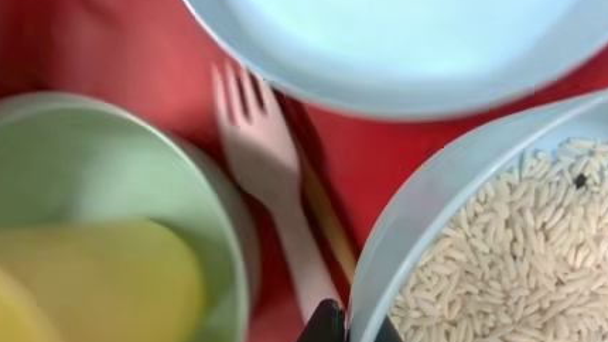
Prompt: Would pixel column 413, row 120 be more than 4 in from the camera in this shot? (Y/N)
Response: Y

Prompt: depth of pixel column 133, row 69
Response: Roughly 189 mm.

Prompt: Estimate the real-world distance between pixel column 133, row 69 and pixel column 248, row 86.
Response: About 54 mm apart.

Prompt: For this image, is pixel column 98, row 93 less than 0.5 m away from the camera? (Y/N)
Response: Y

